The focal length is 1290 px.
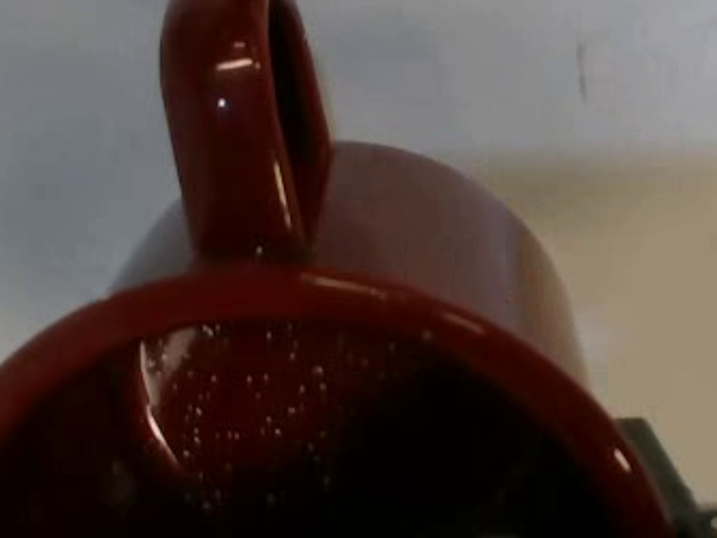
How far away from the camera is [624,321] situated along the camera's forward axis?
0.865 feet

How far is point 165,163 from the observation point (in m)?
0.28

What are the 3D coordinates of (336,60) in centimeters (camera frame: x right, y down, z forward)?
(-0.5, -4.3, 26.8)

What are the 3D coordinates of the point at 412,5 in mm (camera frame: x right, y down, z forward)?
(11, -54, 263)

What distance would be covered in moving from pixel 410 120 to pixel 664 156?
0.170ft

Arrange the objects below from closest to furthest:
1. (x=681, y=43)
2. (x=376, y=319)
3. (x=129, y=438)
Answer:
(x=376, y=319), (x=129, y=438), (x=681, y=43)

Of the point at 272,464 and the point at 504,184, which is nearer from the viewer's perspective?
the point at 272,464

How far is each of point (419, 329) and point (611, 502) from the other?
0.03m

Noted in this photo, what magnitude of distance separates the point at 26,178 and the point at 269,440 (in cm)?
11.6

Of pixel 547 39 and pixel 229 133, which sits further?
pixel 547 39

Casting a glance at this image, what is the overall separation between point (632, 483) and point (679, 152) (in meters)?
0.14

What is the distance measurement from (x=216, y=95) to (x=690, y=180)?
0.15 metres

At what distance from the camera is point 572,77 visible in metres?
0.26

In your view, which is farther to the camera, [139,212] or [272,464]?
[139,212]

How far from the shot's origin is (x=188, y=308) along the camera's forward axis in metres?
0.13

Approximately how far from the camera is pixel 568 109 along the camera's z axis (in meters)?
0.26

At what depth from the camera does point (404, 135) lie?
267 millimetres

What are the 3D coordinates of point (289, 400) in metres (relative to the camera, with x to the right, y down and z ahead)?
(-0.011, 0.020, 0.196)

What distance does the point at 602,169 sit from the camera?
0.852 ft

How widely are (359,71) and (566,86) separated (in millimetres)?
43

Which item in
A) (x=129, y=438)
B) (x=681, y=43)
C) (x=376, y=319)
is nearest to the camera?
(x=376, y=319)

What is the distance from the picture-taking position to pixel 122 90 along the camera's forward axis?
278mm

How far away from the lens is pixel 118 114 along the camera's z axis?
279 mm
